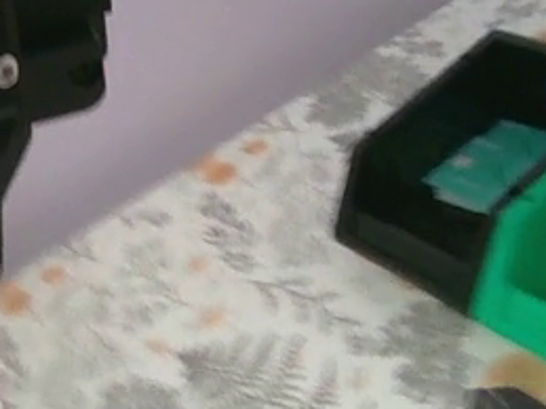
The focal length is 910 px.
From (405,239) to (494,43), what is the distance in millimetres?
161

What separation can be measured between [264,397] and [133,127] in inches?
11.97

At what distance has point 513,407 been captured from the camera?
0.092m

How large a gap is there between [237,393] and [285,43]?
361 millimetres

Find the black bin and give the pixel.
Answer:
(403, 228)

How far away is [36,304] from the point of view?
2.392 ft

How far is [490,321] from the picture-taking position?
0.548 m

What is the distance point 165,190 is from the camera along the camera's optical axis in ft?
2.587

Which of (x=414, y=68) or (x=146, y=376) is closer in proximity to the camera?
(x=146, y=376)

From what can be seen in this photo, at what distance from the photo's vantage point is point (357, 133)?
0.761 metres

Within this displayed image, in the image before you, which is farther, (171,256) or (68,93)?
(171,256)

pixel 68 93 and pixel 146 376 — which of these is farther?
pixel 146 376

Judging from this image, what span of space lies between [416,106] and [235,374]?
21.5 cm

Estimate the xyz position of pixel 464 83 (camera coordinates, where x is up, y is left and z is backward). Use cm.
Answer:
(8.5, -12.8, -65.4)

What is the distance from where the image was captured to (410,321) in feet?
1.985

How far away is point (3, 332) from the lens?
2.356 ft

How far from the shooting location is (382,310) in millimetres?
618

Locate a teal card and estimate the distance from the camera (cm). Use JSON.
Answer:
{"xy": [479, 165], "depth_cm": 65.8}

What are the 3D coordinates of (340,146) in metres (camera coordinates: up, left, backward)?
(0.048, -0.051, -0.755)
